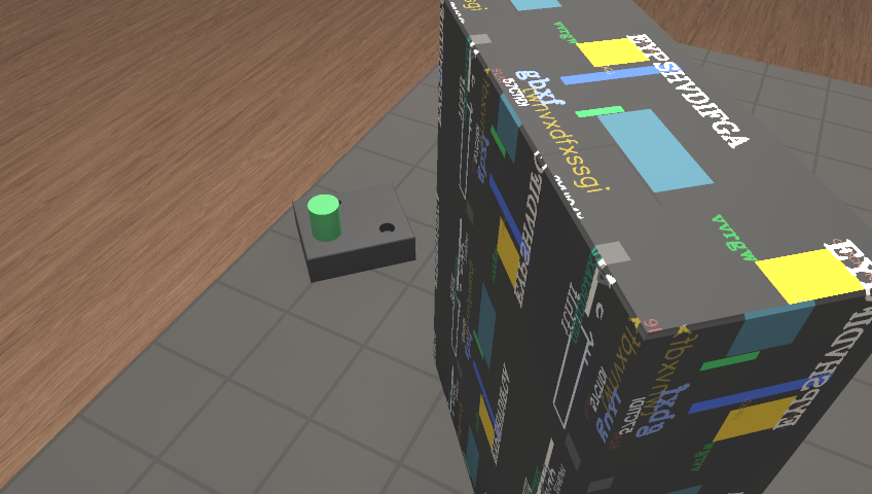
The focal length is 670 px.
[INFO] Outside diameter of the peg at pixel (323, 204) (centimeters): 1.7
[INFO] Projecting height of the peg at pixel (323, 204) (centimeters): 2.0
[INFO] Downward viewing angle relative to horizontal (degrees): 44
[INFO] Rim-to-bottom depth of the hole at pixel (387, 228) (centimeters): 0.6
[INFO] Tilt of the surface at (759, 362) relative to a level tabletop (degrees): 90
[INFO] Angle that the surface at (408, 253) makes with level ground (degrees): 90
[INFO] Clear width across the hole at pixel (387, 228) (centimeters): 0.9
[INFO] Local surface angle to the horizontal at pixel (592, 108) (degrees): 0
